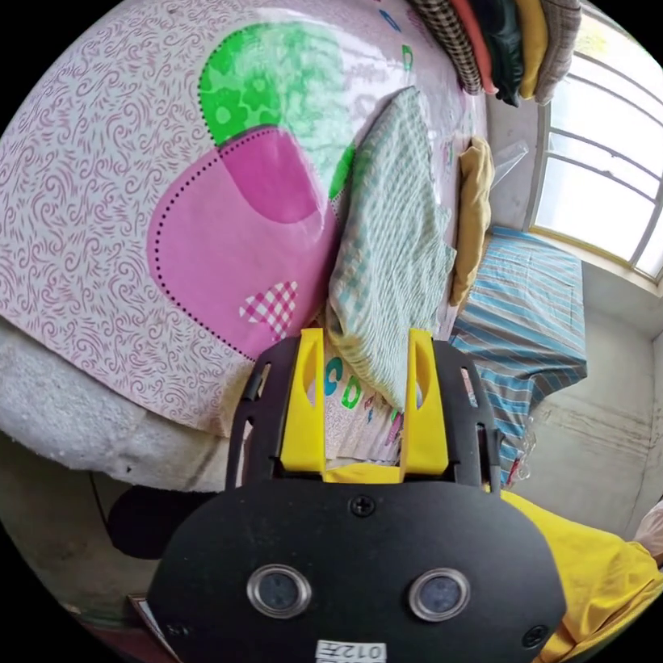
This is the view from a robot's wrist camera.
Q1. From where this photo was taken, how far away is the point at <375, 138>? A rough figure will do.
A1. 17 centimeters

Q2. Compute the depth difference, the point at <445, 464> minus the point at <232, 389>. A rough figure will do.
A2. -8 centimeters

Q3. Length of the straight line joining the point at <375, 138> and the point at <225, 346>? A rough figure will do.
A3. 22 centimeters

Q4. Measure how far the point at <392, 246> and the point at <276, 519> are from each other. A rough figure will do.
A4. 29 centimeters

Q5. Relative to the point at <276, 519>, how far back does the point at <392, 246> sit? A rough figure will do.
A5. 23 centimeters

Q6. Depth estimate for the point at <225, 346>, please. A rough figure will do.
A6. 13 centimeters

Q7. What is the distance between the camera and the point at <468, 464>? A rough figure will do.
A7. 5 centimeters

